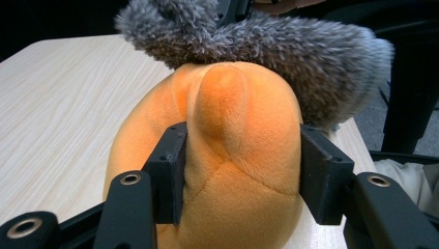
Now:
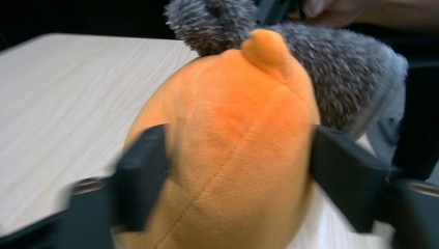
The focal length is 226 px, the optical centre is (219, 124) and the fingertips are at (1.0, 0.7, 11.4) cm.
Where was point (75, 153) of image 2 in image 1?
[75, 152]
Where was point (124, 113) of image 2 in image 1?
[117, 110]
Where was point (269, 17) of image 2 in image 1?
[233, 7]
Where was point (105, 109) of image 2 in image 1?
[98, 108]
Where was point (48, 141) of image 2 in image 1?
[49, 144]
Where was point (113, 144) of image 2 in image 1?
[109, 141]
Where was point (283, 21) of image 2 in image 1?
[249, 10]
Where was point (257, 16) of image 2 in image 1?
[218, 9]
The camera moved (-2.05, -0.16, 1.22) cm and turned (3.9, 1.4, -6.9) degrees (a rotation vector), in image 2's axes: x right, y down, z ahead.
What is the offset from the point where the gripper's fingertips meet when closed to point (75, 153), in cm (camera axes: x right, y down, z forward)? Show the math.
Match in image 1: (75, 152)
Lens distortion: small
With the camera's turn undone = (75, 152) rotated by (-3.9, -1.4, 6.9) degrees = (63, 150)
Parallax in x = 63 - 75 = -12 px
Pixels from centre = 63 - 219 = -156 px
Depth = (focal length · move right - pixels from centre · move ahead) / parallax = (226 · (-2.05) - (-156) · 1.22) / (-12) = (-463.3 - (-190.32)) / (-12) = -272.98 / (-12) = 22.7 cm
Right of the camera ≈ -14.7 cm
Down from the camera ≈ 2.9 cm
From the fingertips = (right, down, depth) - fingertips = (-14.7, 2.9, 22.7) - (1.0, 0.7, 11.4) = (-15.7, 2.2, 11.3) cm
Is that point where the fingertips would close? no
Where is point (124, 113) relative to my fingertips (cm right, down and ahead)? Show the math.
Match in image 1: (117, 110)
Lens distortion: small
With the camera's turn undone = (117, 110) rotated by (-3.9, -1.4, 6.9) degrees = (112, 113)
Parallax in x = 112 - 124 = -12 px
Pixels from centre = 112 - 219 = -107 px
Depth = (focal length · move right - pixels from centre · move ahead) / parallax = (226 · (-2.05) - (-107) · 1.22) / (-12) = (-463.3 - (-130.54)) / (-12) = -332.76 / (-12) = 27.7 cm
Right of the camera = (x - centre x) · depth / focal length = (124 - 219) · 27.7 / 226 = -11.6 cm
Down from the camera = (y - centre y) · depth / focal length = (113 - 124) · 27.7 / 226 = -1.3 cm
From the fingertips = (right, down, depth) - fingertips = (-11.6, -1.3, 27.7) - (1.0, 0.7, 11.4) = (-12.6, -2.0, 16.3) cm
Is that point where the fingertips would close? no
